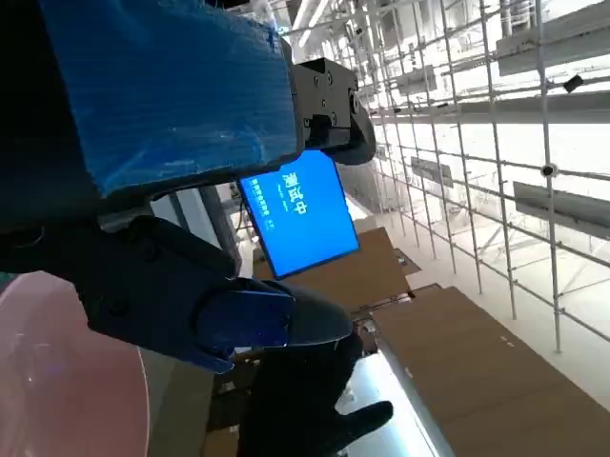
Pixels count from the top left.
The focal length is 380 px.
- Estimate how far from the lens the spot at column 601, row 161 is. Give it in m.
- 2.453 m.
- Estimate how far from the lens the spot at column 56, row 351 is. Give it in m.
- 0.292 m.
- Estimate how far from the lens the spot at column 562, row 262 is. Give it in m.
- 3.097 m.
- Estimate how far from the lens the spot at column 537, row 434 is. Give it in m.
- 2.259 m.
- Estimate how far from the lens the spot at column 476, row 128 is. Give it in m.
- 3.653 m.
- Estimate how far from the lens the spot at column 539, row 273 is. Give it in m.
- 3.272 m.
